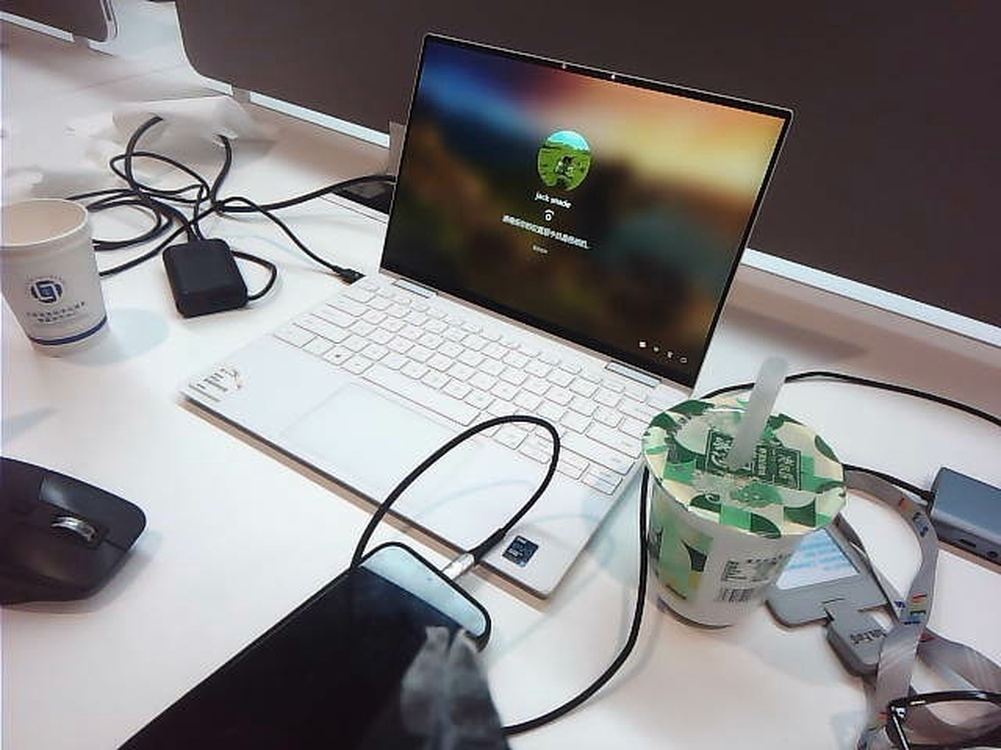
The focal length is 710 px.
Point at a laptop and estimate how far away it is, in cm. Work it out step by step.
Position in the image: (574, 203)
Endpoints: (374, 500), (615, 74)
Span in the image = sqrt((615 - 374)^2 + (500 - 74)^2) = 489 px
Real span: about 33.5 cm
Distance = focal length * real span / span in the image = 710 * 33.5 / 489 = 48.6 cm
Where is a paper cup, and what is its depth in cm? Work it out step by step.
Position in the image: (50, 277)
Endpoints: (35, 201), (63, 351)
Span in the image = sqrt((63 - 35)^2 + (351 - 201)^2) = 153 px
Real span: about 10.9 cm
Distance = focal length * real span / span in the image = 710 * 10.9 / 153 = 50.6 cm
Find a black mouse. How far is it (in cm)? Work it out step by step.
Position in the image: (68, 532)
Endpoints: (72, 478), (72, 599)
Span in the image = 599 - 478 = 121 px
Real span: about 6.2 cm
Distance = focal length * real span / span in the image = 710 * 6.2 / 121 = 36.4 cm
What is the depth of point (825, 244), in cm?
62.1
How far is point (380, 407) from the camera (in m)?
0.485
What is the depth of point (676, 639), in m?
0.362
